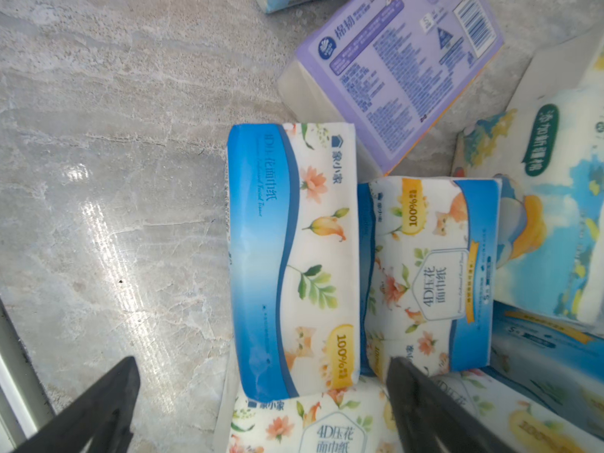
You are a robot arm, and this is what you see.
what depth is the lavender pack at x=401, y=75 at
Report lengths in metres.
0.185 m
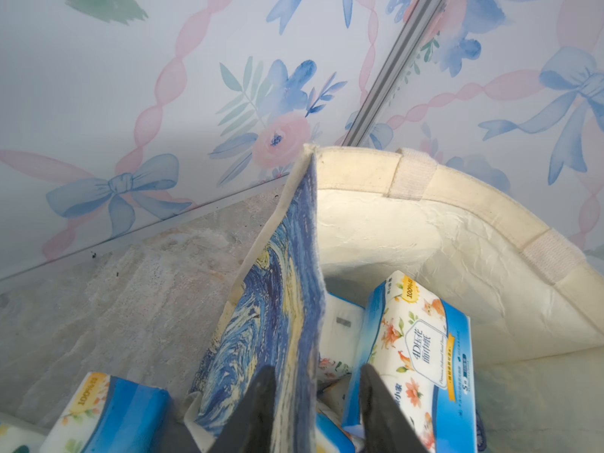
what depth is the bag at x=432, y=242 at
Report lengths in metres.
0.263 m
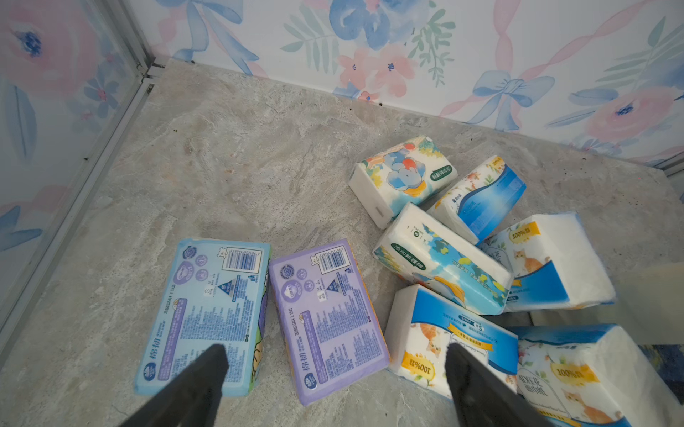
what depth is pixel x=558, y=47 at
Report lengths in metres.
0.399 m
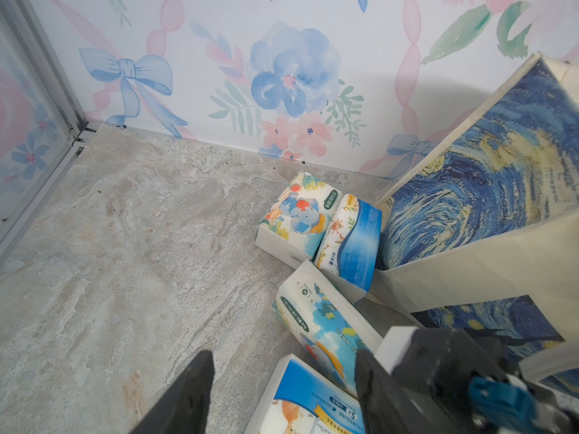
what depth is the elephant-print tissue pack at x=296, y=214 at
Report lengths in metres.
0.367 m
